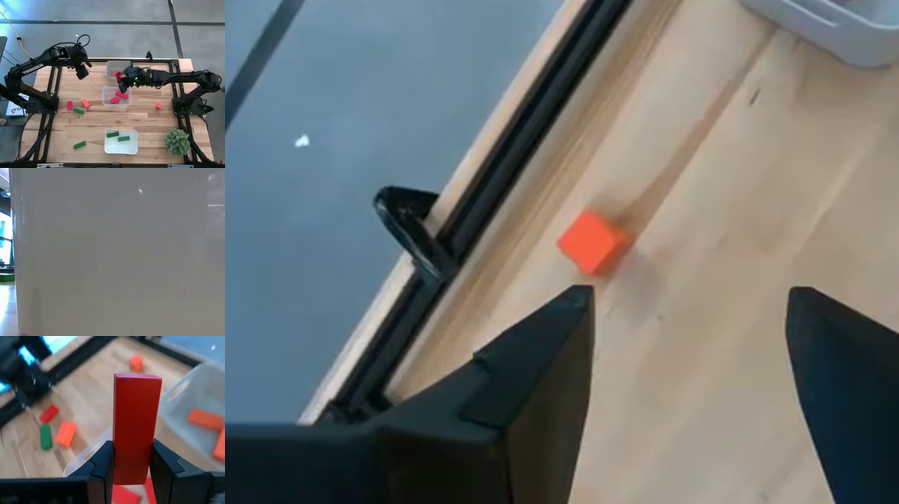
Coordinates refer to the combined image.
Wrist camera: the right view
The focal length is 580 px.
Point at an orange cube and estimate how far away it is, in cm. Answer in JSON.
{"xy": [593, 243], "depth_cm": 35.6}
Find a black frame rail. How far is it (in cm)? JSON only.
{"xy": [528, 138], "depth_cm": 39.3}
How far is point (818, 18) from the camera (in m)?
0.31
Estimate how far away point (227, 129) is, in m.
1.62
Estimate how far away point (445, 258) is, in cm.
39.1
